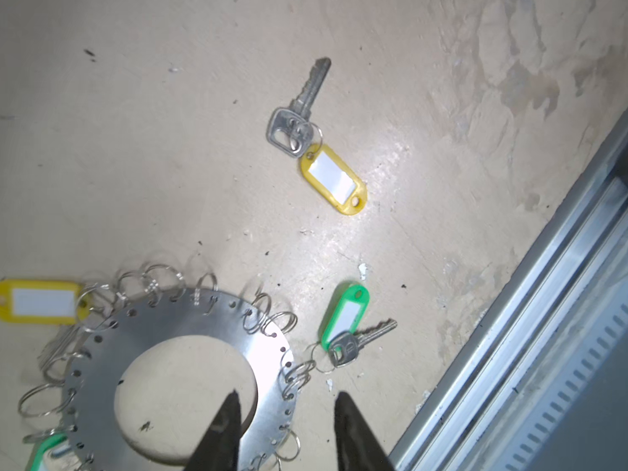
<question>Along the gripper's forward direction, how far do the fingertips have left to the rim yellow tag?</question>
<answer>6.2 cm</answer>
<question>lateral offset of the rim yellow tag from the gripper fingers?</question>
<answer>Left by 13.5 cm</answer>
